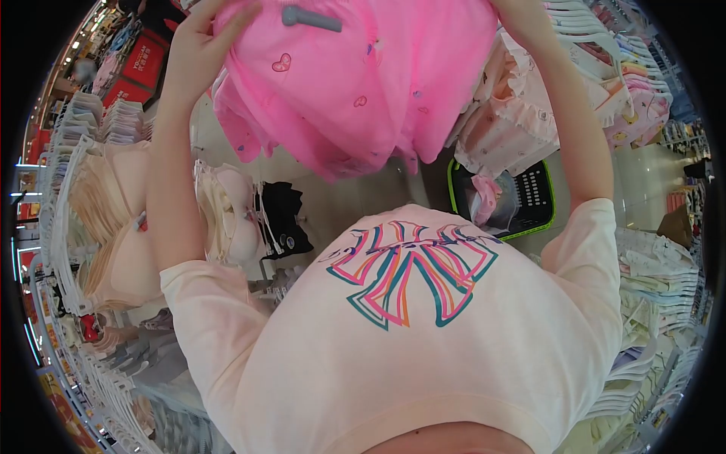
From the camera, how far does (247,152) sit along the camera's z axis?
45.9 cm

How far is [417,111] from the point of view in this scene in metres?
0.379

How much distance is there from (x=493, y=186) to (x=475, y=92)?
0.496m

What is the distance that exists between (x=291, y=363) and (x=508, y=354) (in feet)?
0.555

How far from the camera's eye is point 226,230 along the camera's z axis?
523 millimetres

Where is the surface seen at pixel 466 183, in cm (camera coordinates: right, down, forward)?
(39.4, -20.7, 83.6)

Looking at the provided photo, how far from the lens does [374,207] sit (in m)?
1.316

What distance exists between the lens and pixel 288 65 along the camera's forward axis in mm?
183

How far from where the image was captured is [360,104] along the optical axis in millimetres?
308

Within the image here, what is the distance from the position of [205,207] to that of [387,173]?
101.5 centimetres

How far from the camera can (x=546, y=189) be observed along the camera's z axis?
82.9 centimetres

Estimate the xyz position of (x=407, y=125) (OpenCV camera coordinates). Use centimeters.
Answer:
(8.7, -22.9, 43.9)

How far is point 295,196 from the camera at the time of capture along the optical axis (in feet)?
3.314

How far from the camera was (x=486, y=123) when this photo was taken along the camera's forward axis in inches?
23.13

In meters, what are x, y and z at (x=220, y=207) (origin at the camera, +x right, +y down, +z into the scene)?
(-0.387, -0.074, 0.527)

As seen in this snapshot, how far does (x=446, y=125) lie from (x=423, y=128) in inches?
2.18
